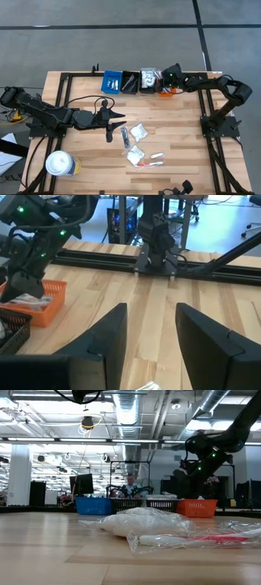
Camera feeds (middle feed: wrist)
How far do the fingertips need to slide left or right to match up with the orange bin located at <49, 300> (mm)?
Left: 210 mm
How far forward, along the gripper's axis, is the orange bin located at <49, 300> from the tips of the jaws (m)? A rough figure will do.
0.34 m
